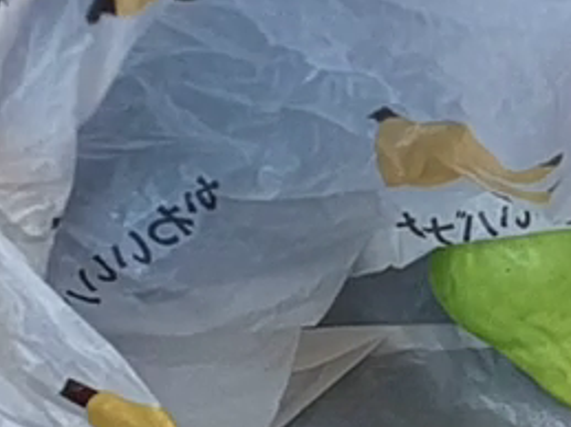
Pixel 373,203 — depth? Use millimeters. 208 millimeters
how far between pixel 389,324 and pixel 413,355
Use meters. 0.017 meters
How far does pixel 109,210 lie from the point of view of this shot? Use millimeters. 169 millimeters
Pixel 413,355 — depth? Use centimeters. 28.3 centimeters
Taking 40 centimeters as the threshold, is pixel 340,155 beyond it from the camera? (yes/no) no
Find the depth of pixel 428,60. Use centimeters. 14.8 centimeters
